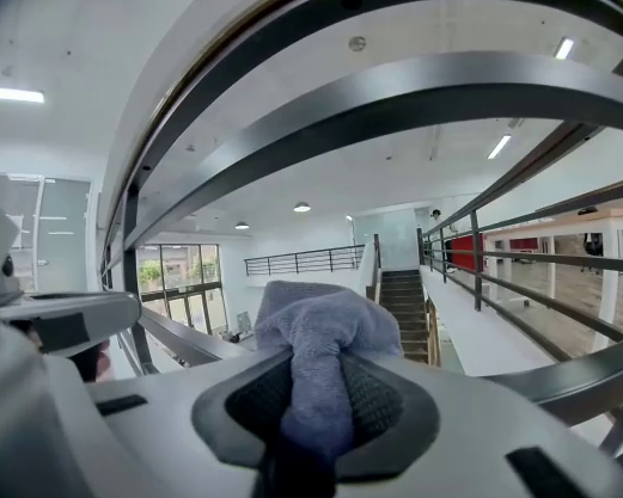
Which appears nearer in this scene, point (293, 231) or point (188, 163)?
point (188, 163)

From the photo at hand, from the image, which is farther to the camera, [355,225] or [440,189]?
[355,225]

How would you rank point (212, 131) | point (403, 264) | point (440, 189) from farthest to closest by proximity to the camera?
point (403, 264) > point (440, 189) > point (212, 131)

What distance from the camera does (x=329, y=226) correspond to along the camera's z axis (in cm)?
697.5

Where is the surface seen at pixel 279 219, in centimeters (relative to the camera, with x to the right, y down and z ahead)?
(-137.3, -127.7, 759.6)

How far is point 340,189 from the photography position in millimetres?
6417

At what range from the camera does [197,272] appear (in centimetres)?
696.2

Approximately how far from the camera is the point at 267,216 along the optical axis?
7.734 meters

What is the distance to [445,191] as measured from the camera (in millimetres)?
4787

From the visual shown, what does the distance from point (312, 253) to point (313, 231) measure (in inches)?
36.37

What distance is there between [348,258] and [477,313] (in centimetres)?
547.6

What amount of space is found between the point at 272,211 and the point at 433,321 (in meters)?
6.900

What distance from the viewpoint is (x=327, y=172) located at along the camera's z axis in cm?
606.1

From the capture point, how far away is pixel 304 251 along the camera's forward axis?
24.463 ft

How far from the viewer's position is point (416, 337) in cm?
347.2

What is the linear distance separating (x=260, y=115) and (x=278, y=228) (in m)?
5.302

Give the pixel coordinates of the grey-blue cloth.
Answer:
[321, 315]

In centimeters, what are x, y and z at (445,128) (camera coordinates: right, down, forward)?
(319.6, -297.1, 331.1)
